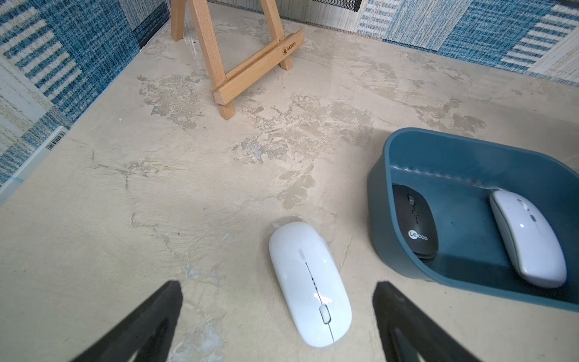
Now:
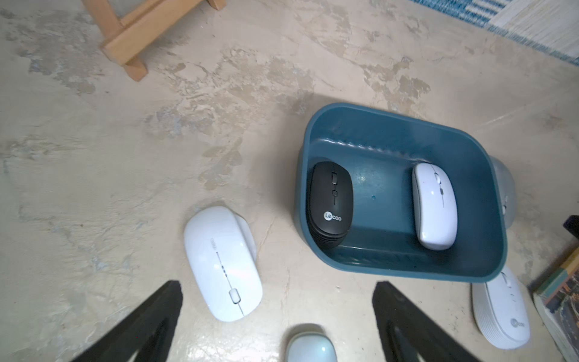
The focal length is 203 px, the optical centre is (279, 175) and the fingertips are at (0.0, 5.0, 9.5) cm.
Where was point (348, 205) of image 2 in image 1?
[430, 226]
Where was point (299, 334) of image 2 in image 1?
out of view
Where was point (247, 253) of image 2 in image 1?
[335, 268]
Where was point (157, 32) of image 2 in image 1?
[251, 81]
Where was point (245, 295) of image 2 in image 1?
[335, 315]
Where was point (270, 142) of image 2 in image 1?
[338, 168]
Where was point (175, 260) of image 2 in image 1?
[258, 274]
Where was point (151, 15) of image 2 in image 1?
[249, 70]
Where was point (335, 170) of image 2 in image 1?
[409, 192]
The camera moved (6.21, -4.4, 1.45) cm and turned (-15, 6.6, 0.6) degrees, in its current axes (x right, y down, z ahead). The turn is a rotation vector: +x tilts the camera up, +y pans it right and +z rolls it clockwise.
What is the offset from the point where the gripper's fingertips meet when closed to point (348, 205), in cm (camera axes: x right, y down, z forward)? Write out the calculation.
Match in image 1: (430, 226)
Lens distortion: small
Without the rotation = (430, 226) rotated by (15, -6.6, -0.6) degrees = (393, 169)
Disparity in x = 393 - 348 = 45 px
Pixels from centre = 393 - 279 = 114 px
Depth = (focal length × move right - pixels from centre × move ahead) / disparity = (203 × 6.21 - 114 × 1.45) / 45 = (1260.63 - 165.3) / 45 = 1095.33 / 45 = 24.3 cm
Right of the camera ≈ 8.2 cm
Down from the camera ≈ 3.4 cm
Offset = (right, down, depth) - fingertips = (8.2, 3.4, 24.3) - (0.0, 5.0, 9.5) = (8.2, -1.6, 14.8) cm
Between the fingers? no
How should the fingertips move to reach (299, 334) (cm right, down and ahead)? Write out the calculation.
Match in image 1: out of view, so can't triangulate
Depth by eye ≈ 21.8 cm
Right of the camera ≈ 2.1 cm
Down from the camera ≈ 16.0 cm
Offset = (right, down, depth) - fingertips = (2.1, 16.0, 21.8) - (0.0, 5.0, 9.5) = (2.1, 11.0, 12.3) cm
Between the fingers? no
